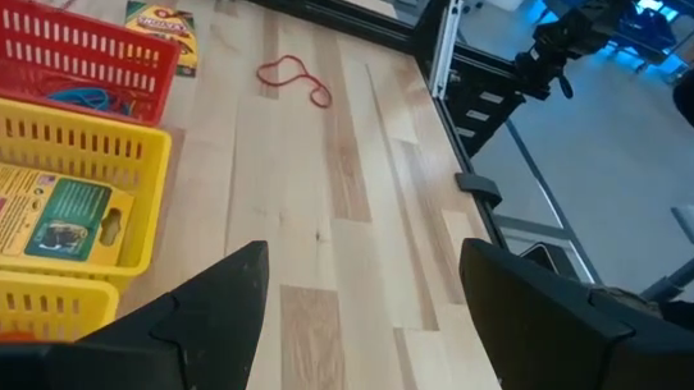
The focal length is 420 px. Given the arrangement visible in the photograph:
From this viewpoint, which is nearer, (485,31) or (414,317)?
(414,317)

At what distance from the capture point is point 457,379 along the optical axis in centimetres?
31.8

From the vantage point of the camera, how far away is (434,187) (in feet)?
1.527

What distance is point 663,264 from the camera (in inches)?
89.64

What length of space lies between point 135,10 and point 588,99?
12.902ft

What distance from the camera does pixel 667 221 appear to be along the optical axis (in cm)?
263.8

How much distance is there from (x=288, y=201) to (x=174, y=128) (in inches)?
4.83

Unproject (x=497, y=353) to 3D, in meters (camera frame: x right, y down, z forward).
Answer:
(0.032, 0.034, 0.090)

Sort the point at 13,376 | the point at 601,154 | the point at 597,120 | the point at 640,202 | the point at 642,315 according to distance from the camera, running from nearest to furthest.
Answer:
the point at 13,376 → the point at 642,315 → the point at 640,202 → the point at 601,154 → the point at 597,120

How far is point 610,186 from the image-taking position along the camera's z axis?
103.93 inches

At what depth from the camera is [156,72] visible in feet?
1.184

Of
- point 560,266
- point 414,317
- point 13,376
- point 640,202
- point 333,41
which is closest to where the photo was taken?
point 13,376

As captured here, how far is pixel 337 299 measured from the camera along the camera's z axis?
0.321 m

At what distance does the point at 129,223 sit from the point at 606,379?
0.290m

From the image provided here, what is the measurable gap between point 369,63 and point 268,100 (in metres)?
0.212

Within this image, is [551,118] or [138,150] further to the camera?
[551,118]

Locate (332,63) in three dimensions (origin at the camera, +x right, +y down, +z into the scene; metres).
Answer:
(-0.020, -0.179, 0.557)

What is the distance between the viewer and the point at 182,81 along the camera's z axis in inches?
16.21

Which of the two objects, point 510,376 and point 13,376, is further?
point 510,376

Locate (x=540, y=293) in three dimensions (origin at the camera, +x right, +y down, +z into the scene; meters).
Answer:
(0.035, 0.018, 0.075)

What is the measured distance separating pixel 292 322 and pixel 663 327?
0.255m

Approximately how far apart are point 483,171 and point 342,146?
1.878m

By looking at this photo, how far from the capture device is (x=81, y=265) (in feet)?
0.666
